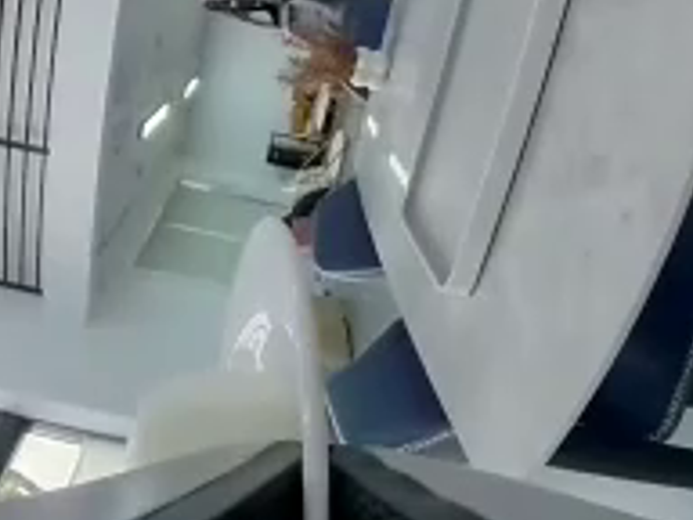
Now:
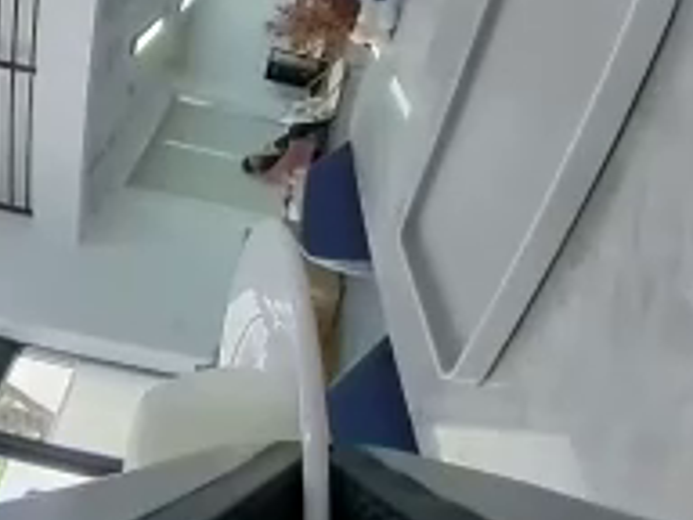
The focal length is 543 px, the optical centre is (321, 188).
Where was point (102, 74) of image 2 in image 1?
[111, 155]
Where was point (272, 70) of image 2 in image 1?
[273, 154]
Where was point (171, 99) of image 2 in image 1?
[175, 183]
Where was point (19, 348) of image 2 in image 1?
[27, 425]
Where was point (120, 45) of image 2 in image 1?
[129, 127]
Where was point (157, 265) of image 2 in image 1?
[165, 343]
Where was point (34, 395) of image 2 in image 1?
[39, 480]
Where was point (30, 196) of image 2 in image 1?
[40, 276]
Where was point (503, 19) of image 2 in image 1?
[467, 33]
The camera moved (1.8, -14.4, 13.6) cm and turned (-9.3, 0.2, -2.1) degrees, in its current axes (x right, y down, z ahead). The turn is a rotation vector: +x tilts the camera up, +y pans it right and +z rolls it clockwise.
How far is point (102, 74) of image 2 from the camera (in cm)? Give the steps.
In image 1: (111, 155)
Lens distortion: too large to triangulate
Depth ≈ 481.9 cm
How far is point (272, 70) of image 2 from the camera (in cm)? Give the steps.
In image 1: (273, 154)
Lens distortion: small
With the camera's turn undone = (273, 154) rotated by (9.3, -0.2, 2.1) degrees = (273, 62)
Shift in y = 62 − 70 = -8 px, too small to triangulate
Depth ≈ 642.1 cm
